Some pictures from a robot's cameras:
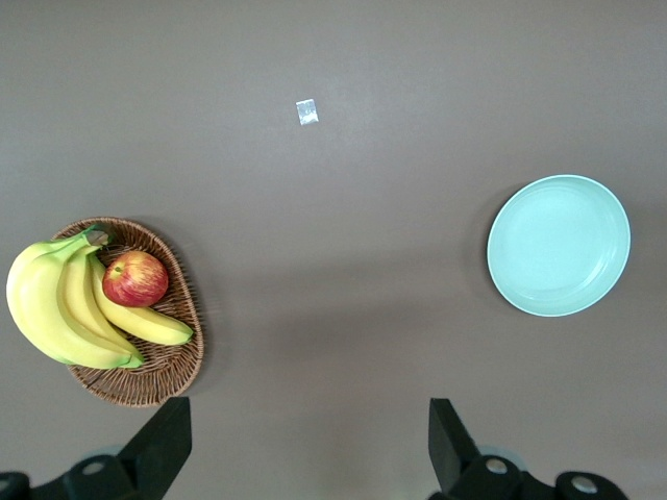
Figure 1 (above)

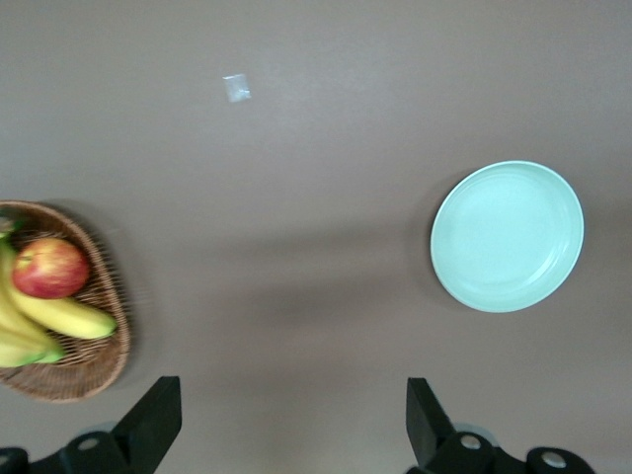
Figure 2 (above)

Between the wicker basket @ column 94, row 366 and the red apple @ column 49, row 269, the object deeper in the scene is the wicker basket.
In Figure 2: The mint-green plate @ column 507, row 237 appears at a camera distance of 50.6 centimetres.
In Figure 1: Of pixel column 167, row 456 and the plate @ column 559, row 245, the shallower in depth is pixel column 167, row 456.
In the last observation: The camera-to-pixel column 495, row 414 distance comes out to 56.7 centimetres.
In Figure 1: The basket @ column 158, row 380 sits 59.4 centimetres from the camera.
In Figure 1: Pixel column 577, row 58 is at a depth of 52.6 centimetres.
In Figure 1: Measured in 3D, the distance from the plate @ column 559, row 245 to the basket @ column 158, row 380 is 61.5 centimetres.
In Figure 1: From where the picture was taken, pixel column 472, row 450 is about 11.5 centimetres away.
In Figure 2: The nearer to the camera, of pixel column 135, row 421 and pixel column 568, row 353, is pixel column 135, row 421.
